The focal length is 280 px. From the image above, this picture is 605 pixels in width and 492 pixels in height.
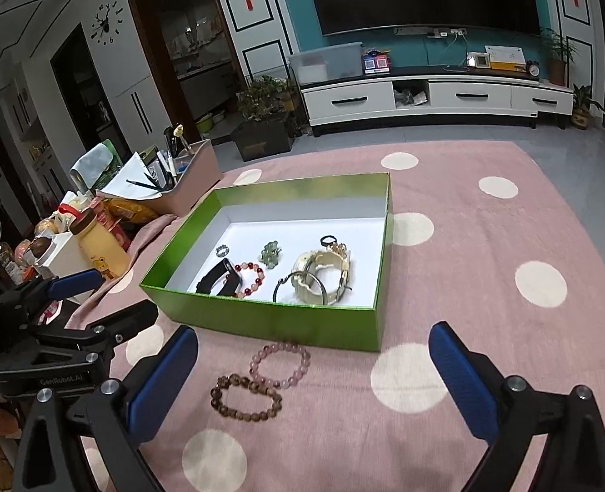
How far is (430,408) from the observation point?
0.187 meters

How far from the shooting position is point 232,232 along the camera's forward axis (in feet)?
1.487

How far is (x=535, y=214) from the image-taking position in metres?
0.299

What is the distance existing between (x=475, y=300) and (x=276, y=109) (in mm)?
2012

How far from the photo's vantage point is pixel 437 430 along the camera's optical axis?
0.170 metres

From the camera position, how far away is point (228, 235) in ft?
1.479

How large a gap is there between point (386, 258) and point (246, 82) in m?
2.244

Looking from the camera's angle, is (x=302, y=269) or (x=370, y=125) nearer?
(x=302, y=269)

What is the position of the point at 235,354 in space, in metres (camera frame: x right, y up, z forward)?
(-0.074, -0.117, 0.281)

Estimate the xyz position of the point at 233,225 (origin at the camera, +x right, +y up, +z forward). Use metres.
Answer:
(-0.117, 0.034, 0.467)

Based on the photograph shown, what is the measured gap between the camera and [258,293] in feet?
1.110

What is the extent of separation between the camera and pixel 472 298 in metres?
0.250

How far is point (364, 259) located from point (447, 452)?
236 millimetres

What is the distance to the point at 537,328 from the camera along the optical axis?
195 mm

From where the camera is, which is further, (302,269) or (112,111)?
(112,111)

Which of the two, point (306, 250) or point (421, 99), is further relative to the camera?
point (421, 99)

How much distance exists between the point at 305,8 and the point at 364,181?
6.485 ft
